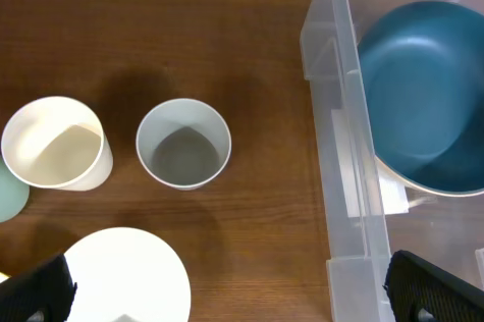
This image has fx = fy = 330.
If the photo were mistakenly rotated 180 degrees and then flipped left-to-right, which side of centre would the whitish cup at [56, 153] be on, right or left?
Left.
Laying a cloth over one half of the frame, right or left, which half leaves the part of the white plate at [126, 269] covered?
Left.
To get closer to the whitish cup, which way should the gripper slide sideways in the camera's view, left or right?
Left.
